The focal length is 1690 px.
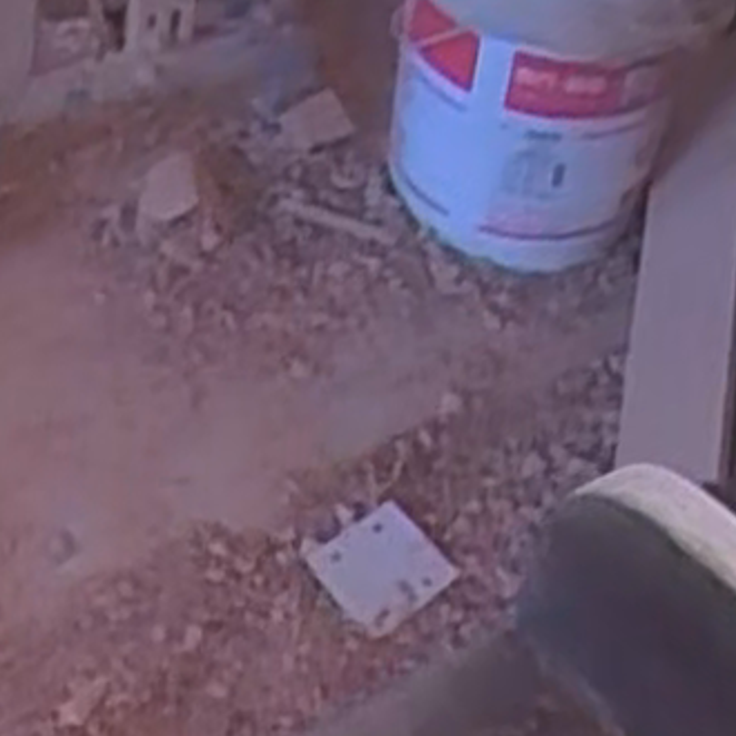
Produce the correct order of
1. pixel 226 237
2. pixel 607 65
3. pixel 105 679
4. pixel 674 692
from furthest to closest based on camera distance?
pixel 226 237
pixel 607 65
pixel 105 679
pixel 674 692

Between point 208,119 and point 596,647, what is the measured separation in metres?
1.477

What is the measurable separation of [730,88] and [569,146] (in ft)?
0.596

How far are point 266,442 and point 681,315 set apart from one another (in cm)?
47.9

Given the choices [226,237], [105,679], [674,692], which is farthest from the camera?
[226,237]

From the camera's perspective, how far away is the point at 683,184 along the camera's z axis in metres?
1.791

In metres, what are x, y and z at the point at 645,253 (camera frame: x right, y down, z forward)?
(0.287, -0.117, 1.796)

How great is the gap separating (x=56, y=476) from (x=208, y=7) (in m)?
0.540

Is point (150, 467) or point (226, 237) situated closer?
point (150, 467)

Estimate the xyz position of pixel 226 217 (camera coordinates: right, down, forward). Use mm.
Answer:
(-150, -158, 1810)

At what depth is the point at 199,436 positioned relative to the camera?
1.673m

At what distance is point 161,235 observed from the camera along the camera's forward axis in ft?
5.869

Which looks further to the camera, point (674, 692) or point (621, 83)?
point (621, 83)

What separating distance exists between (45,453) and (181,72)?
0.491 m

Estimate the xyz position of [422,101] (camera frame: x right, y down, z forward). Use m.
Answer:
(0.054, -0.265, 1.739)

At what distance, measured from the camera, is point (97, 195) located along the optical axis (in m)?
1.846

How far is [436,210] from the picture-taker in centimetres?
183.5

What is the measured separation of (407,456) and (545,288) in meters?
0.266

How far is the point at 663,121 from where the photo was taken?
172.9 centimetres

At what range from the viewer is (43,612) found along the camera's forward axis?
1450mm

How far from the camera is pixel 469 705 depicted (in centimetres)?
46.9

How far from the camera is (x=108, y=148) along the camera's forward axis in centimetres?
188.8

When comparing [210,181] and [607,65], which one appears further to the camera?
[210,181]
